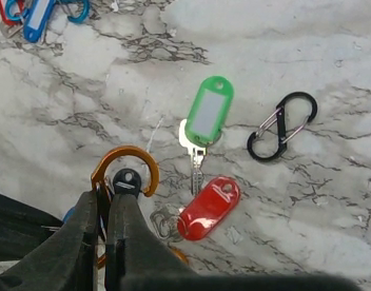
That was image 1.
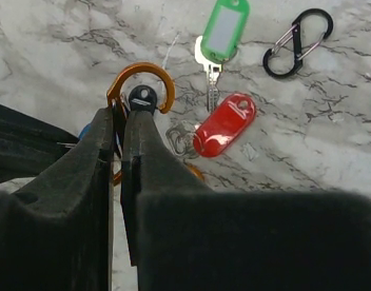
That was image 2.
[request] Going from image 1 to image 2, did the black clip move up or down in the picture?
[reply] up
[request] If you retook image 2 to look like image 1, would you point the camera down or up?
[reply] up
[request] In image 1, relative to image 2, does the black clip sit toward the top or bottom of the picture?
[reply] bottom
